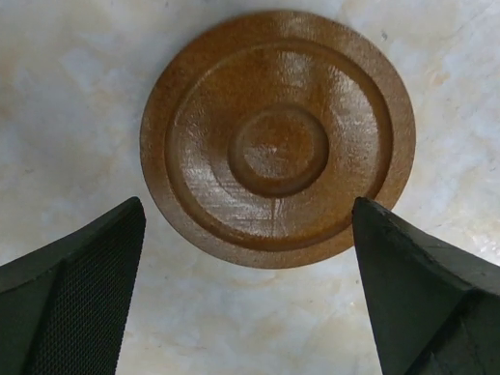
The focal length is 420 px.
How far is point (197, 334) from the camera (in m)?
0.216
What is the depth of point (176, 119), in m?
0.166
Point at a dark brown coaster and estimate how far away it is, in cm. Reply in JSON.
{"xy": [279, 120], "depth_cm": 16.6}
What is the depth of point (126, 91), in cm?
16.9
